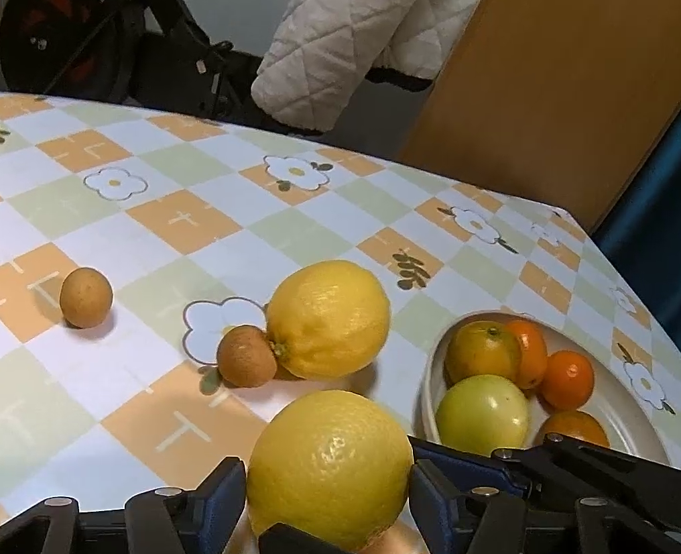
[request] Looking at this photo, is the spot at (592,298) farther from the camera than the bowl at (632,434)? True or false?
[reply] True
[request] Between the spot at (236,72) and the worktop at (2,381), which is further from where the shot was taken? Answer in a sentence.
[reply] Given the worktop at (2,381) and the spot at (236,72), the farther one from the lens is the spot at (236,72).
[request] What's the 3D distance the bowl at (632,434) to the worktop at (2,381)? Answer in a sentence.
[reply] The 3D distance between the bowl at (632,434) and the worktop at (2,381) comes to 37.0 cm.
[request] Between the spot at (69,7) and the pale green fruit at (481,411), which is at greater depth? Answer in a sentence.
[reply] For the spot at (69,7) versus the pale green fruit at (481,411), the deeper object is the spot at (69,7).
[request] Let me know the depth of the spot at (192,208). Answer in a sentence.
[reply] In camera coordinates, the spot at (192,208) has a depth of 32.0 cm.
[request] Calculate the distance from the spot at (192,208) to the spot at (270,544). Answer in a sentence.
[reply] The 3D distance between the spot at (192,208) and the spot at (270,544) comes to 24.5 cm.
[request] Depth-wise, the spot at (122,397) or the spot at (270,544): which comes first? Answer in a sentence.
[reply] Between the spot at (122,397) and the spot at (270,544), the one more in the foreground is the spot at (270,544).
